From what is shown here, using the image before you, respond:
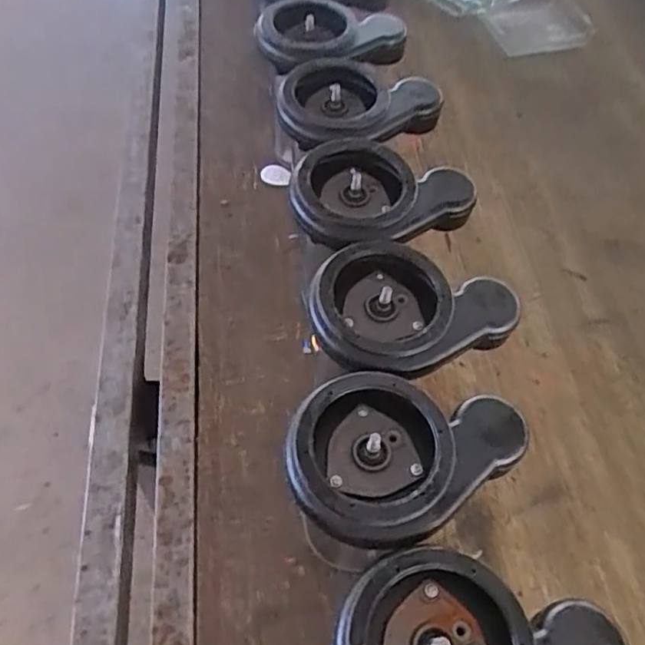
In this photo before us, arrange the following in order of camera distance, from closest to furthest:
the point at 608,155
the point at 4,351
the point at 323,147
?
the point at 323,147
the point at 608,155
the point at 4,351

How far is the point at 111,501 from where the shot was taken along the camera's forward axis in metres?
0.574

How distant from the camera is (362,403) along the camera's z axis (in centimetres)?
45.6

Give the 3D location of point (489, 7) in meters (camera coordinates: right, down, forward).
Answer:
(0.297, -0.560, 1.082)

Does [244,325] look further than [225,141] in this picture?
No

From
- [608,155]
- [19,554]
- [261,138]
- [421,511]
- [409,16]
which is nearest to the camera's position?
[421,511]

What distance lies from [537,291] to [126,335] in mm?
489

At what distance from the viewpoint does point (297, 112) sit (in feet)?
2.074

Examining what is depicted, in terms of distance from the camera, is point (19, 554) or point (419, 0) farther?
point (19, 554)

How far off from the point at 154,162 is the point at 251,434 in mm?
440

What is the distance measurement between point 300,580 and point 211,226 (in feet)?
1.429

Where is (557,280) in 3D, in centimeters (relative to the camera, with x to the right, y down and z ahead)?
(29.4, -5.3, 76.9)

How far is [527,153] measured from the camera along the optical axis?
2.926 ft

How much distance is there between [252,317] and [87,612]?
32.7 cm

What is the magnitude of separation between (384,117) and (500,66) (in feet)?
1.613

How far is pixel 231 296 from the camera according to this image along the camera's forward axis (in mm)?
719

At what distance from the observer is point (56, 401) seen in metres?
1.433

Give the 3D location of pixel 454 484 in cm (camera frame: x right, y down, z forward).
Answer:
(8.8, 10.9, 41.3)

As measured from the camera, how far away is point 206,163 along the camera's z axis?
83.9cm

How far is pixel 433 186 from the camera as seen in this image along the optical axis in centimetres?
57.8

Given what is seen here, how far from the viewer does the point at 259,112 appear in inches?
32.51

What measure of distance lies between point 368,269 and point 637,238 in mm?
485

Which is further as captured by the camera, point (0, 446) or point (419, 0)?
point (0, 446)
